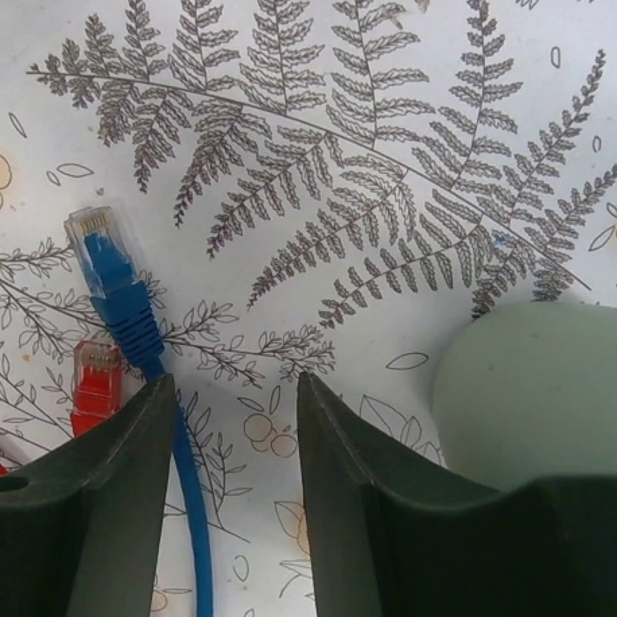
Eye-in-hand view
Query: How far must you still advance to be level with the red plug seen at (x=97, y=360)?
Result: 0.8 centimeters
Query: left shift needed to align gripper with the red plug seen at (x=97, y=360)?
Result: yes
